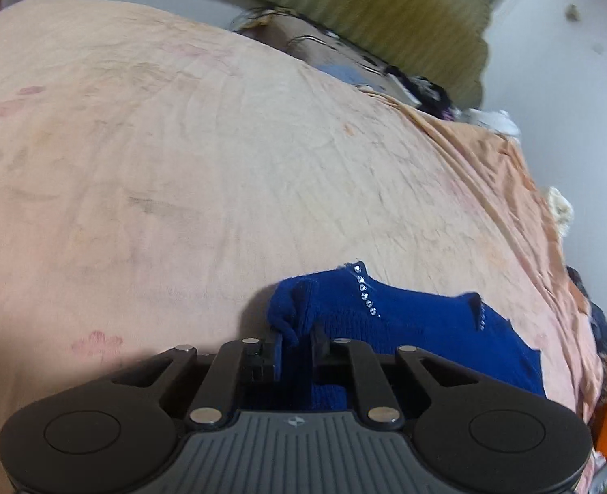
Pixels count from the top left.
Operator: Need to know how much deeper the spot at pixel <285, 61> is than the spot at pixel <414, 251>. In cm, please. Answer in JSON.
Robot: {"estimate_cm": 12.7}
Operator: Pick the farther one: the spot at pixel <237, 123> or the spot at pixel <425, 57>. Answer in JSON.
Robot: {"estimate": "spot at pixel <425, 57>"}
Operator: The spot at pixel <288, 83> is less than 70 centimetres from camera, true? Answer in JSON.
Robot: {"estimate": true}
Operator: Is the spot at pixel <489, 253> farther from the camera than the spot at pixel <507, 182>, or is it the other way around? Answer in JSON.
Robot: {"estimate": "spot at pixel <507, 182>"}
